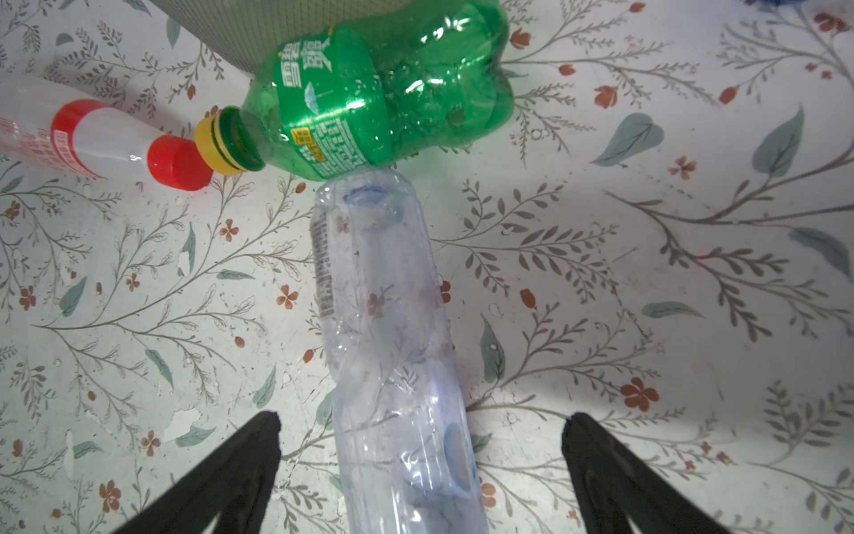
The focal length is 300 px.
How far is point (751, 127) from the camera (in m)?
0.140
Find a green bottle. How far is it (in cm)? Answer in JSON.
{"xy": [380, 87], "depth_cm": 12.5}
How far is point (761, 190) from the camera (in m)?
0.136
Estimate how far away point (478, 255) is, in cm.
16.2
